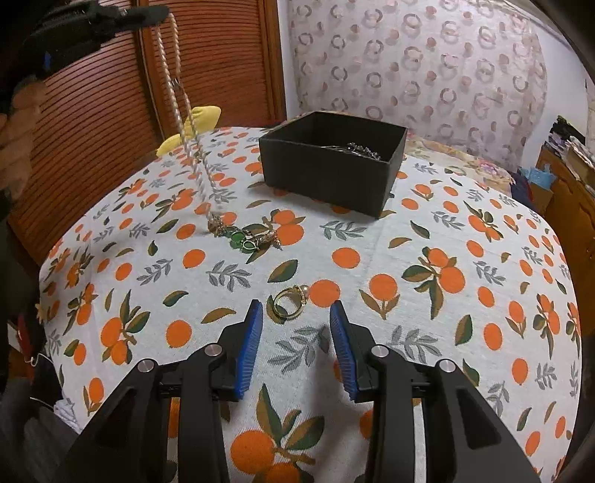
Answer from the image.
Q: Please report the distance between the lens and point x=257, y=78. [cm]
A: 97.7 centimetres.
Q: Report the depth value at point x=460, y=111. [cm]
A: 123.9 centimetres.
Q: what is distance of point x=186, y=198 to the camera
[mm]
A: 246 millimetres.
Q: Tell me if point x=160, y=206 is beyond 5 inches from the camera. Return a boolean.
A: True
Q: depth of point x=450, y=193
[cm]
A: 22.7 centimetres.
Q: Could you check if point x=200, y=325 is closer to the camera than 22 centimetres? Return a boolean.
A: True
